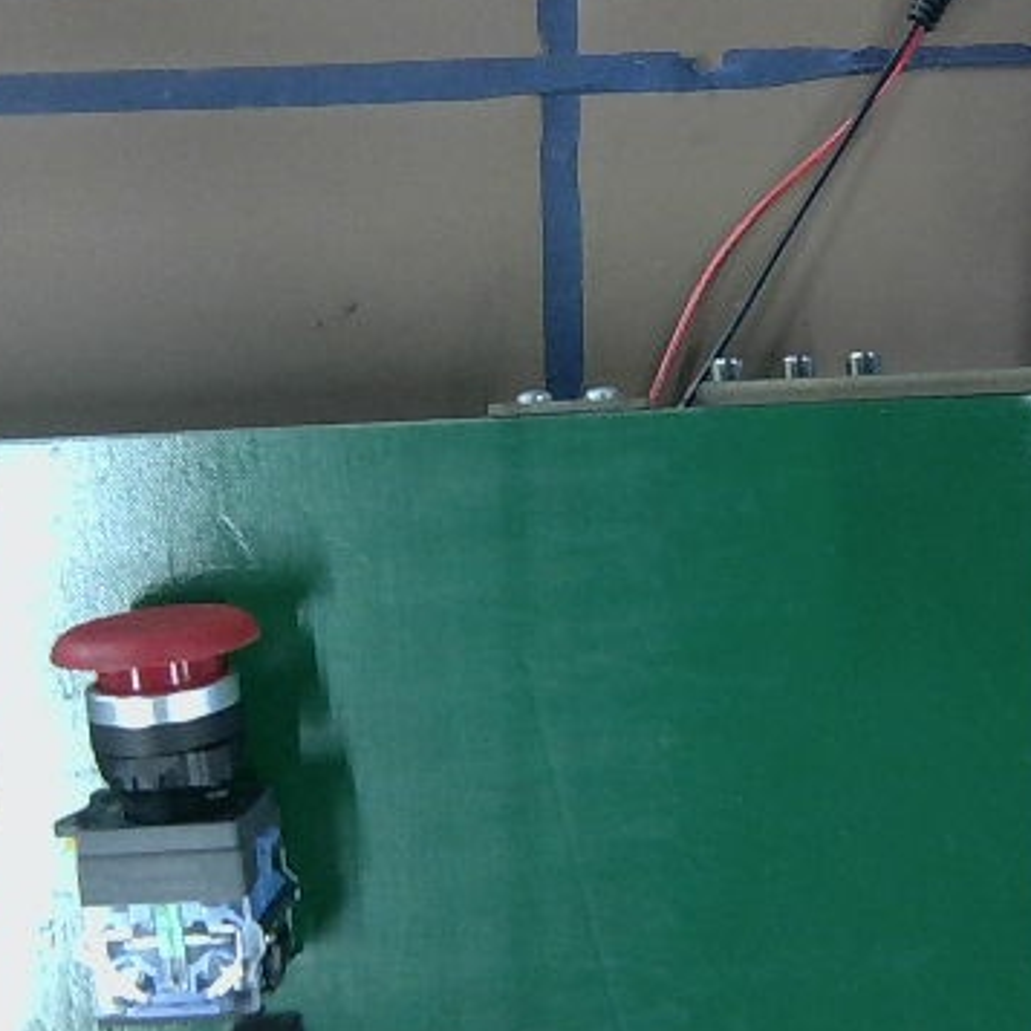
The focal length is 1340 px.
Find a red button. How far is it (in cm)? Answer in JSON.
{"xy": [151, 651], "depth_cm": 27.0}
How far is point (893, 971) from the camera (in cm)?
28.4
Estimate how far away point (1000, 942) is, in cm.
28.4
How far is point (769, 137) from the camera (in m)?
0.34
